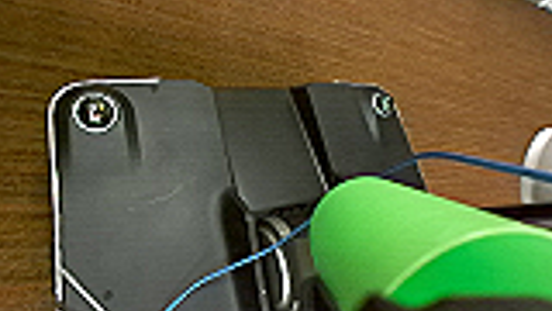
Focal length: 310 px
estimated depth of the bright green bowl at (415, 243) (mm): 130
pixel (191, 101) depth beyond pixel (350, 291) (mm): 336
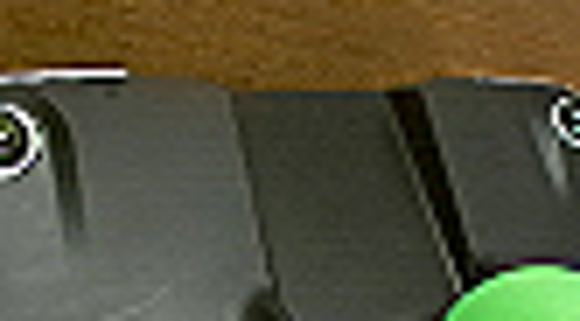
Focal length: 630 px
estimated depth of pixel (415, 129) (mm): 605
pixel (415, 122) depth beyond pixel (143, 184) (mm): 142
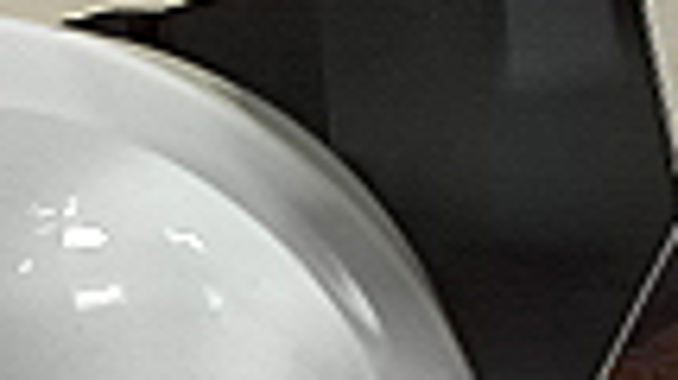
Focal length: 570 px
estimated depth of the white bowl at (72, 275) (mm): 160
